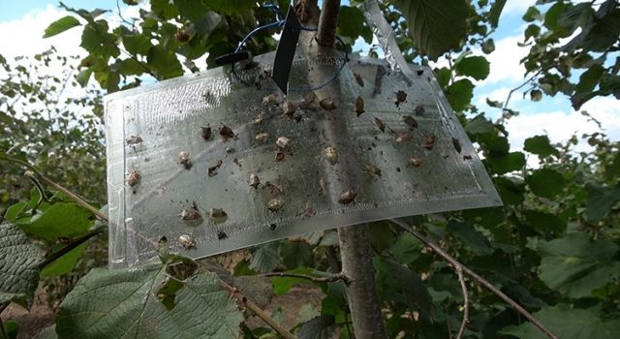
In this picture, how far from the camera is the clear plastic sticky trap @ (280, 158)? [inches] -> 19.9 in.
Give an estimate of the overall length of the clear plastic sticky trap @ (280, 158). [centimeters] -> 29.3 cm.
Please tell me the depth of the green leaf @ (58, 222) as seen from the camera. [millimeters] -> 472 mm.
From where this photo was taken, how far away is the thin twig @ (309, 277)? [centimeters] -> 50.9 cm.
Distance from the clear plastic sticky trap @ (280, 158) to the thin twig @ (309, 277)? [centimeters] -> 9.9 cm.
